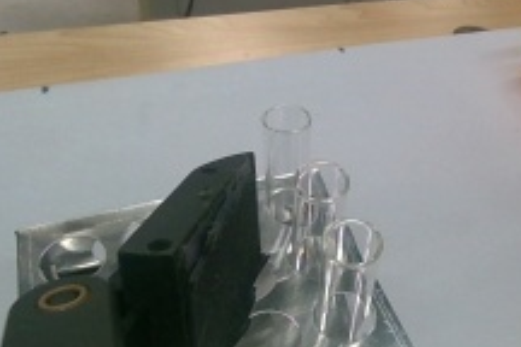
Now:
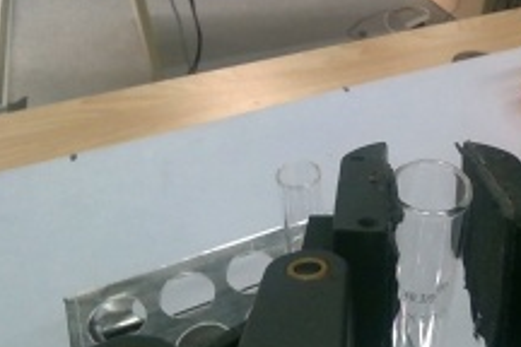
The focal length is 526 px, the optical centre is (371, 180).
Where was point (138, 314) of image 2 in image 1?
[98, 256]
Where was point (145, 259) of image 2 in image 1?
[113, 202]
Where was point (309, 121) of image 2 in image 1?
[300, 78]
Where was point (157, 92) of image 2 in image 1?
[142, 33]
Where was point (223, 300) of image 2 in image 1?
hidden
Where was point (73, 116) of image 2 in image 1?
[49, 48]
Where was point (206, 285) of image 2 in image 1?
hidden
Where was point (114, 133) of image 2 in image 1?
[92, 70]
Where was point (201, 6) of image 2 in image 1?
out of view
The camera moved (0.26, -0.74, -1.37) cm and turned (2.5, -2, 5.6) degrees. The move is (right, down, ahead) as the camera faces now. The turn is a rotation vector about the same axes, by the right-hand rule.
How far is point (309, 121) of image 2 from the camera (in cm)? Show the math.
Match in image 1: (300, 78)
Lens distortion: small
Without the rotation = (300, 78) rotated by (-2.5, 2, -5.6) degrees = (311, 108)
Shift in y = 108 - 121 = -13 px
Pixels from centre = 108 - 180 = -72 px
Depth = (focal length · move down - pixels from centre · move ahead) / shift = (526 · (-0.74) - (-72) · (-1.37)) / (-13) = (-389.24 - 98.64) / (-13) = -487.88 / (-13) = 37.5 cm
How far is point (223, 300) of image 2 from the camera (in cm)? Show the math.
Match in image 1: hidden, so can't triangulate
Estimated depth ≈ 18.1 cm
